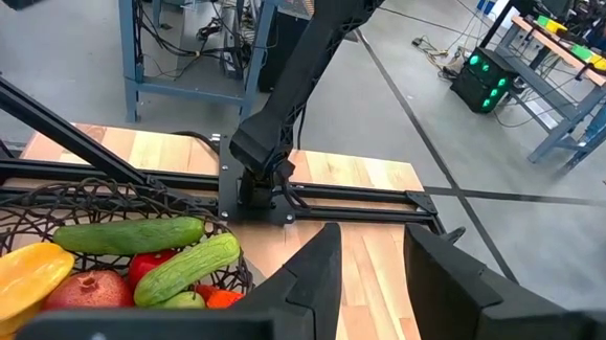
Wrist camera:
[request] Is the cucumber @ column 131, row 236 offset to the left relative to the end effector? True or false?
[reply] true
[request] Quick one: in the image, is the cucumber @ column 131, row 236 down or up from the red pomegranate-like fruit @ column 96, row 288?
[reply] up
[request] Along the horizontal axis, is the red pomegranate-like fruit @ column 96, row 288 right of the end effector? True or false?
[reply] false
